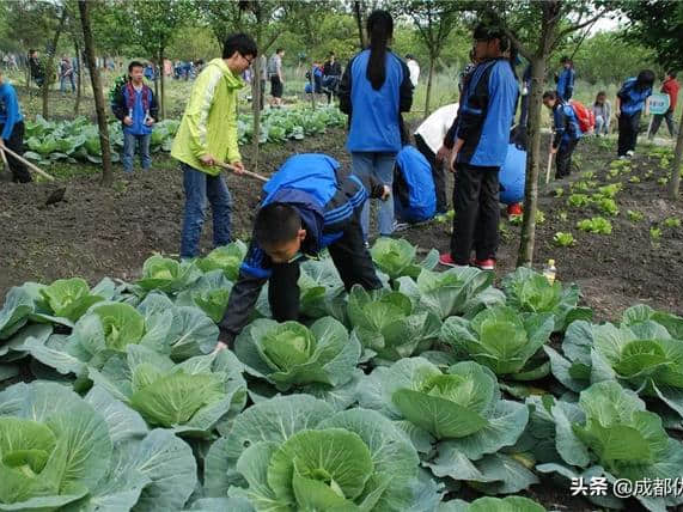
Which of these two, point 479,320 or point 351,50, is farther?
point 351,50

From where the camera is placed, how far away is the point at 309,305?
3124mm

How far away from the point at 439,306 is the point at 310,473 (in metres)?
1.63

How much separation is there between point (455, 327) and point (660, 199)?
17.8ft

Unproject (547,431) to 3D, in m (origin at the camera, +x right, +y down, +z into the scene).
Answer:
(0.79, 0.67, 2.35)

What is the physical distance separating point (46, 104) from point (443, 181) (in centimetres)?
807

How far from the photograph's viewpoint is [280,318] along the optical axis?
2.89m

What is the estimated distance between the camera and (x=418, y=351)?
294cm

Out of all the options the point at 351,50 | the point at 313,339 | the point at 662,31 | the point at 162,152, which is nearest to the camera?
the point at 313,339

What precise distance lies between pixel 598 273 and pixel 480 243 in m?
1.00

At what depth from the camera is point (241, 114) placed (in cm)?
1462

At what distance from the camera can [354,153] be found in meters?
4.92

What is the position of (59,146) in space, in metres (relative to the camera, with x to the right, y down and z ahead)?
(-4.02, -1.56, 8.77)

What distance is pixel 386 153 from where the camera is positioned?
4890mm

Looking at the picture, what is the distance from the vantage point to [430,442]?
7.24 feet

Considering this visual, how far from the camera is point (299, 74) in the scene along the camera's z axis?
134 feet

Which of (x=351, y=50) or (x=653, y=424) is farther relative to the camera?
(x=351, y=50)

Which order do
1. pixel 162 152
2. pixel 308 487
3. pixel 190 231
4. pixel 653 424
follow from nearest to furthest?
pixel 308 487 < pixel 653 424 < pixel 190 231 < pixel 162 152

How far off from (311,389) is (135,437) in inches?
29.3

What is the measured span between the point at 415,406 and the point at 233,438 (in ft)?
2.06

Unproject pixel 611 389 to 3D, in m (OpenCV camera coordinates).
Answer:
(1.01, 0.50, 2.29)

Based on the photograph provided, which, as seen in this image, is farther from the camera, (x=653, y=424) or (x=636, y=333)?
(x=636, y=333)

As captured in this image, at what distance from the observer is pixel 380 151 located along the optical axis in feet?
15.8
